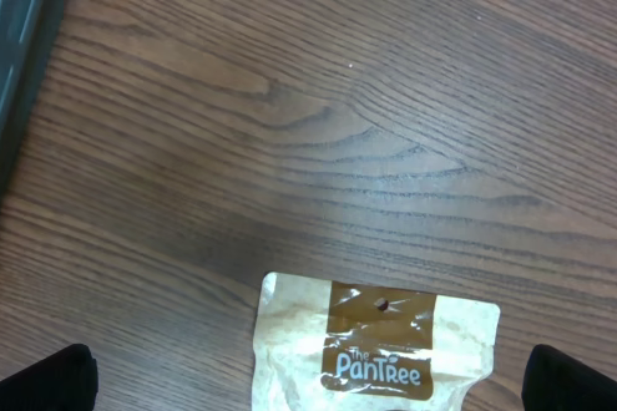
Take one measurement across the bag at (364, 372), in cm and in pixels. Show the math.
Actual size ≈ 14.7 cm
Edge pixels: (256, 359), (470, 386)
Size in pixels = √((470 - 256)² + (386 - 359)²) = 216 px
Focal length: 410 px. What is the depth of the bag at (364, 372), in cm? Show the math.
Depth = focal length · actual size / size in pixels = 410 · 14.7 / 216 = 27.9 cm
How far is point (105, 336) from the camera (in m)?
0.259
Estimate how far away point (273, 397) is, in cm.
27.1
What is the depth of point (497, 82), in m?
0.246
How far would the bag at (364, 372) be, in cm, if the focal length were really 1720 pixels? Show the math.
Depth = focal length · actual size / size in pixels = 1720 · 14.7 / 216 = 117.1 cm
